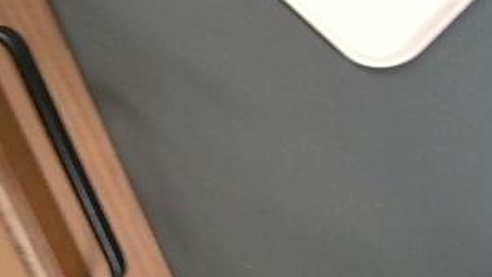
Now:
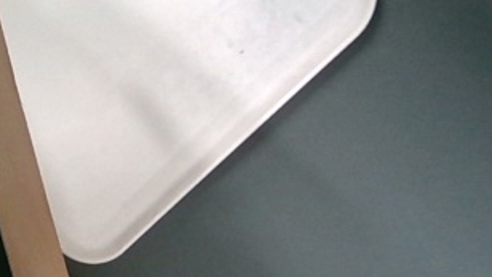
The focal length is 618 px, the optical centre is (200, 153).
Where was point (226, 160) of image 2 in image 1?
out of view
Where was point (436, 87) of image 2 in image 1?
out of view
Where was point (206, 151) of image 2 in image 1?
out of view
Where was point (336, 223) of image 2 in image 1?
out of view
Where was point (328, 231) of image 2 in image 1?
out of view
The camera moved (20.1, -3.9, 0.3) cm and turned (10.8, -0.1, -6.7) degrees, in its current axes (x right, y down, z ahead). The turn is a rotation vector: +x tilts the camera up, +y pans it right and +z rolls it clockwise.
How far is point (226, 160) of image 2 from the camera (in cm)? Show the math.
Match in image 1: out of view, so can't triangulate
Estimated depth ~ 40.0 cm
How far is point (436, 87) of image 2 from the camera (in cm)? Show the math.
Match in image 1: out of view, so can't triangulate
Estimated depth ~ 36.6 cm
